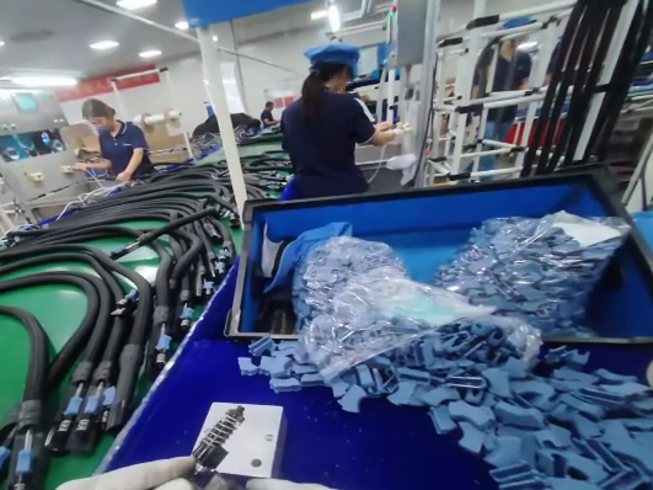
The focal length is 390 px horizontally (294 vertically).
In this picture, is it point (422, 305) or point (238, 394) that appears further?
point (422, 305)

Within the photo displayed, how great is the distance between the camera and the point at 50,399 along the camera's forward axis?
0.51 metres

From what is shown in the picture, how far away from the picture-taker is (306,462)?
378mm

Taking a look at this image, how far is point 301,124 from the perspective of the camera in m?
1.97

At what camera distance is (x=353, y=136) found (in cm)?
221.5

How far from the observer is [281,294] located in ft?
2.55

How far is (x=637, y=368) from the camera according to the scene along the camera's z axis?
1.807 feet

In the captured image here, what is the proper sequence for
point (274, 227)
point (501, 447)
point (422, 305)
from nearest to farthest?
point (501, 447)
point (422, 305)
point (274, 227)

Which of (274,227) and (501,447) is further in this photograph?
(274,227)

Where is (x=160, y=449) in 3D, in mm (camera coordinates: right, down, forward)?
(-197, 326, 386)

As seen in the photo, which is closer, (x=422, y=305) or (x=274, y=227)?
(x=422, y=305)

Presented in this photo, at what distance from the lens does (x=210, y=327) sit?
0.69 meters

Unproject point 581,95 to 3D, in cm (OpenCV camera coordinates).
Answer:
(99.7, -76.7, 210.2)

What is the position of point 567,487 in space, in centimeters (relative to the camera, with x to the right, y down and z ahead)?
(21.6, 29.0, 35.6)

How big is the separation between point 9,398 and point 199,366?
40.3 centimetres

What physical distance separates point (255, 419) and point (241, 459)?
5.9cm

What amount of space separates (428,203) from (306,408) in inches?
24.66

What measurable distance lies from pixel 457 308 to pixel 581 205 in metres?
0.43

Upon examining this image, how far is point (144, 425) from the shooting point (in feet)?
1.41

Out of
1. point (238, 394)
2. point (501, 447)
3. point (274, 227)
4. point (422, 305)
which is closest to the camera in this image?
point (501, 447)

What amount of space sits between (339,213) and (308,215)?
0.07m

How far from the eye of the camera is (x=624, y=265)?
0.75m

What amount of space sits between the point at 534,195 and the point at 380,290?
0.42m
